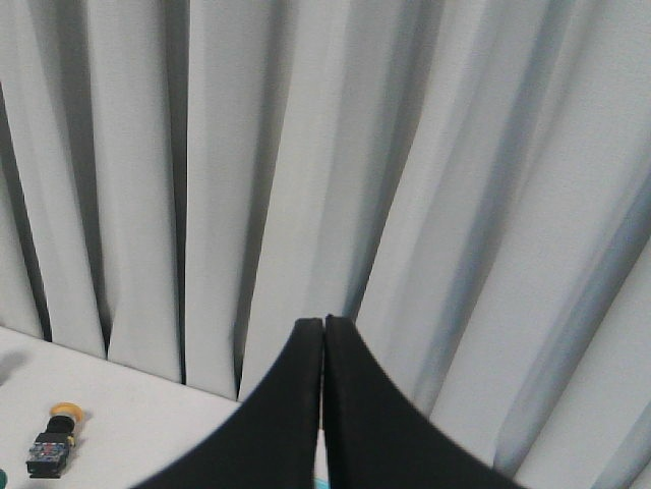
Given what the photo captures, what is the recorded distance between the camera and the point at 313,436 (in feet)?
0.226

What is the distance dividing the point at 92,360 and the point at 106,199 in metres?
0.274

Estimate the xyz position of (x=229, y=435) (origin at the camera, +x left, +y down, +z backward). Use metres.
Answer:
(0.012, 0.027, -0.068)

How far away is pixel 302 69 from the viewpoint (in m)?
0.451

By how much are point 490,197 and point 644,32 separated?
0.178 meters

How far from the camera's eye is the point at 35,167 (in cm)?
57.7

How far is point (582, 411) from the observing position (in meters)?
0.539

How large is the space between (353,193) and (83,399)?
462mm

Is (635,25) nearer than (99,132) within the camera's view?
Yes

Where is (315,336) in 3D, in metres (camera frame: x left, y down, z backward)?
(0.001, 0.021, -0.101)

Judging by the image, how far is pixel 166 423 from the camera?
0.655m

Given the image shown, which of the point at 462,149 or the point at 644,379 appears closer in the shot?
the point at 462,149

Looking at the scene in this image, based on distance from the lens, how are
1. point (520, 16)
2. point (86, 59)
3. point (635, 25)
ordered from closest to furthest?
point (635, 25) → point (520, 16) → point (86, 59)

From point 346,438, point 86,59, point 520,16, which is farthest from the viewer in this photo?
point 86,59

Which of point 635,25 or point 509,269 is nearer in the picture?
point 635,25

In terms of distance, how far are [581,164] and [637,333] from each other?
18.2cm

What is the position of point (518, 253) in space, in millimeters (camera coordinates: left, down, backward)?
(-185, 19, -476)

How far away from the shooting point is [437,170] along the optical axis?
454mm

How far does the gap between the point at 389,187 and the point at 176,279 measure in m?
0.299

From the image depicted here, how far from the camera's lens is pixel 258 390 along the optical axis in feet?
0.265

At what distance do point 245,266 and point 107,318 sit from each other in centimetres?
25.9

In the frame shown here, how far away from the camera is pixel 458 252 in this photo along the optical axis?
1.688ft

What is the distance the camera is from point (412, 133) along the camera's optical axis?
0.478m
